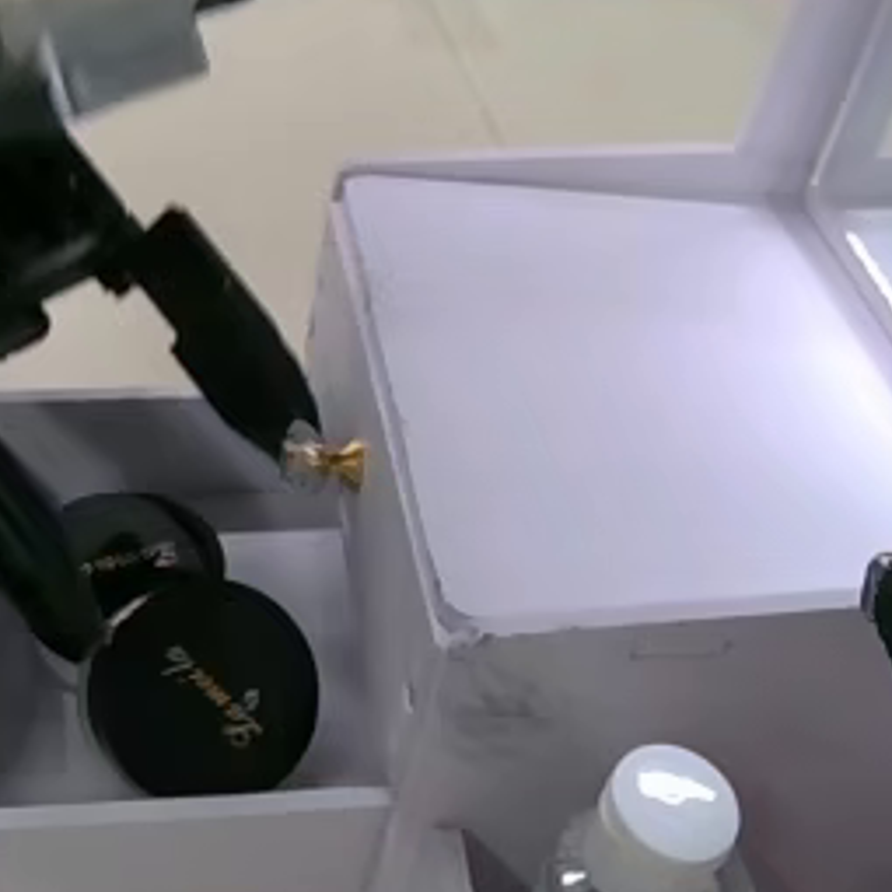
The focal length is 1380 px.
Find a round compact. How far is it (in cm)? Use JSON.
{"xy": [204, 676], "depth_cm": 30.5}
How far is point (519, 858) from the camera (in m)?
0.281
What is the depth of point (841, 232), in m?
0.329
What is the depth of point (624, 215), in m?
0.338
